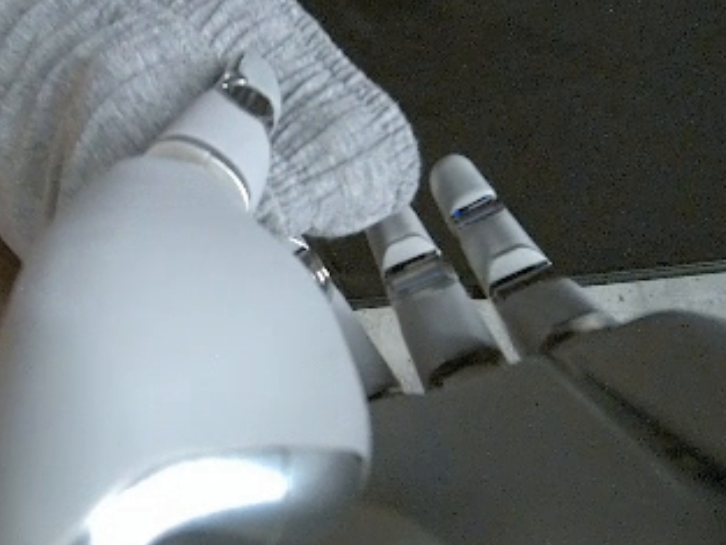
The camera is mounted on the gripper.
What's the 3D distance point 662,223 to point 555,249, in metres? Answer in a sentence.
In the real scene, point 662,223 and point 555,249 are separated by 0.116 m, point to point.

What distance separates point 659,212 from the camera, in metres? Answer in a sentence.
From the viewpoint of this photo, point 659,212 is 0.744 m away.

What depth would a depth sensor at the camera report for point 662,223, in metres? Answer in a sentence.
The estimated depth of point 662,223 from the camera is 0.762 m.

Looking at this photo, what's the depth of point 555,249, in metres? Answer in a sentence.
The z-distance from the camera to point 555,249 is 0.807 m.

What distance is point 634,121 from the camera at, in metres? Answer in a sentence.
Along the camera's viewing axis, point 634,121 is 0.627 m out.

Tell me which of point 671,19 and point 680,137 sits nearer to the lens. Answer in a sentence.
Between point 680,137 and point 671,19, the nearer to the camera turns out to be point 671,19.

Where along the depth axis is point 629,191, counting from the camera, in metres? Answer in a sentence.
The camera sees point 629,191 at a depth of 0.712 m.

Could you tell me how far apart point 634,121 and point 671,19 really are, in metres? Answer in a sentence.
The distance separating point 634,121 and point 671,19 is roughly 0.110 m.

